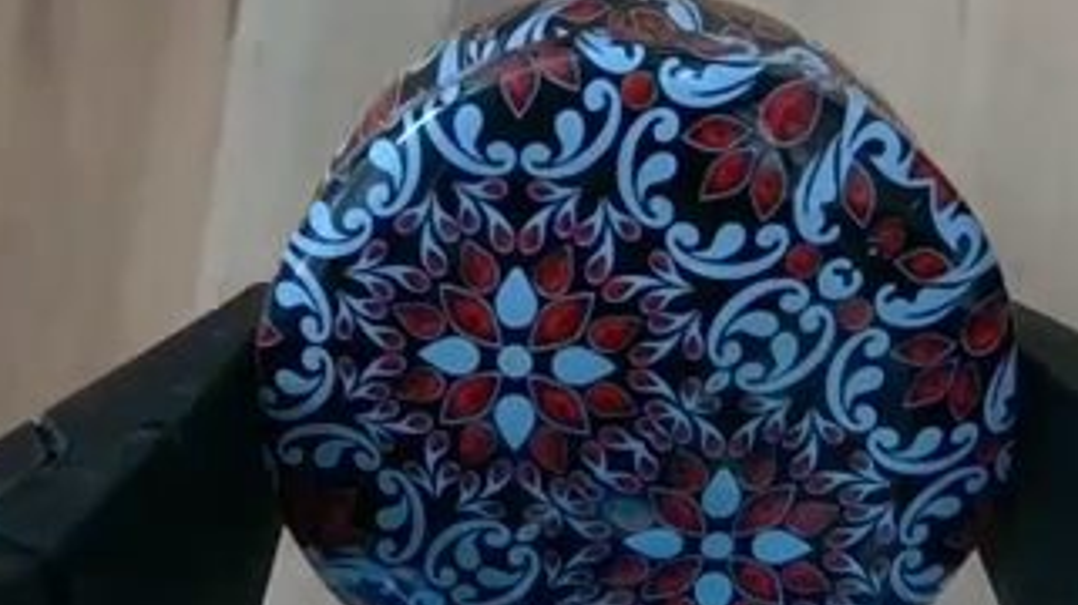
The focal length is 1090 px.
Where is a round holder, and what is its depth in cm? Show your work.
Position in the image: (633, 347)
Endpoints: (340, 153), (940, 590)
Span in pixels = sqrt((940 - 340)**2 + (590 - 153)**2) = 742 px
Physical span ~ 5.9 cm
Distance from the camera = focal length * physical span / span in pixels = 1090 * 5.9 / 742 = 8.7 cm
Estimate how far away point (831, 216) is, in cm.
8.0
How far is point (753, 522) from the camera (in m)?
0.085
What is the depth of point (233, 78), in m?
0.135
